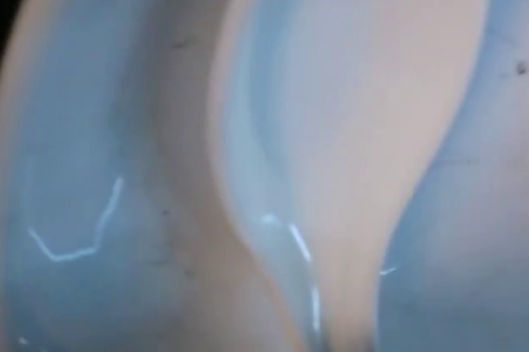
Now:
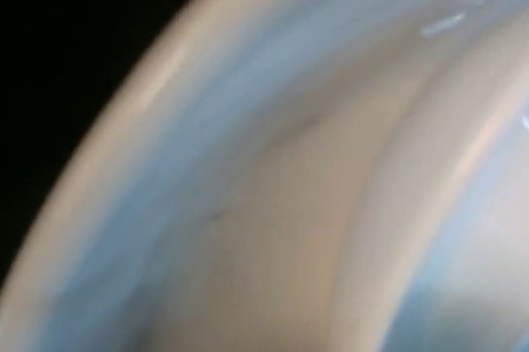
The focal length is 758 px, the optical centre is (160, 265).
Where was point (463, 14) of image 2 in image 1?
out of view
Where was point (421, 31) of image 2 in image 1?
out of view
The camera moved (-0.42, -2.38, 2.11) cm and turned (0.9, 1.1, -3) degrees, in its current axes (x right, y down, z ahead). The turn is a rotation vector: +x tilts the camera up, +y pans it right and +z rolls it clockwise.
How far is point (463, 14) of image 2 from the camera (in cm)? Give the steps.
Same point in image 1: out of view, so can't triangulate
Depth ≈ 10.1 cm
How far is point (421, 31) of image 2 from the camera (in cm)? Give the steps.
Same point in image 1: out of view, so can't triangulate
Depth ≈ 10.1 cm
